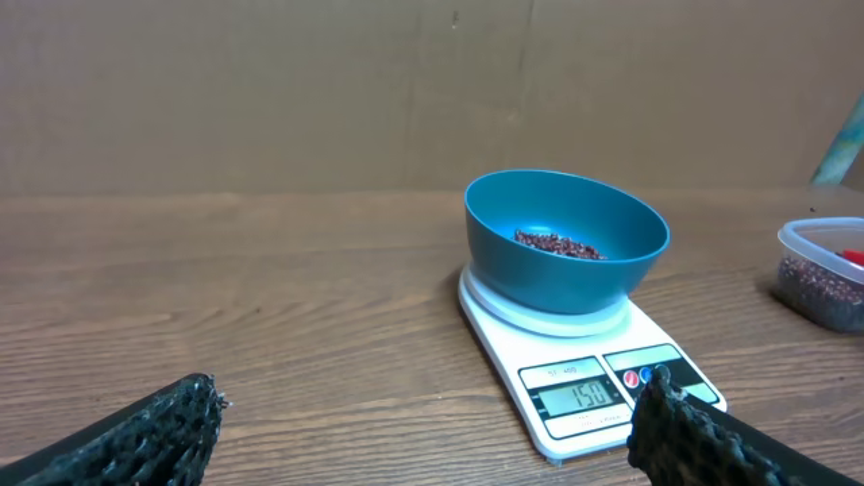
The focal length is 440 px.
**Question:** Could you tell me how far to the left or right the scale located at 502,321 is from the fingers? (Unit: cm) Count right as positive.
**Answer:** 5.6

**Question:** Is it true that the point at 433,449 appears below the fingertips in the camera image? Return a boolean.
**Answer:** true

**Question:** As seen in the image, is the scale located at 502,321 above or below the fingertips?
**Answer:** above

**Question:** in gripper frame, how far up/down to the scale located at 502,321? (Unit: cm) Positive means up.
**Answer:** -14.0

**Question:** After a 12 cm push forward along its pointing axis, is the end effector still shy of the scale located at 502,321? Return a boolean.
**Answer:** true

